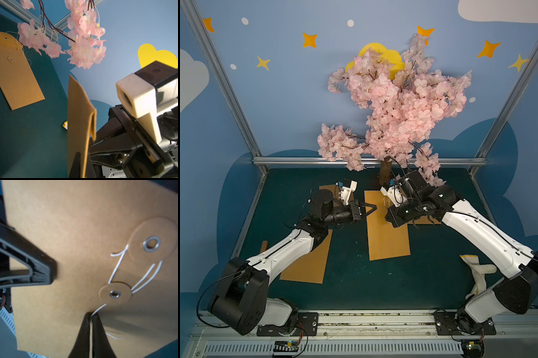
Less than 200mm between the lens and pixel (12, 42)?
No
What's the camera's distance to the flat envelope at (10, 69)?
338mm
Let me know the depth of pixel (27, 114).
334mm
Looking at this photo, what's the depth of pixel (14, 52)?
386mm
Report the depth value at pixel (125, 77).
113mm
What's the distance to pixel (36, 113) from the camera position?
373mm
Pixel (14, 52) is how far from the flat envelope at (10, 69)?
86mm
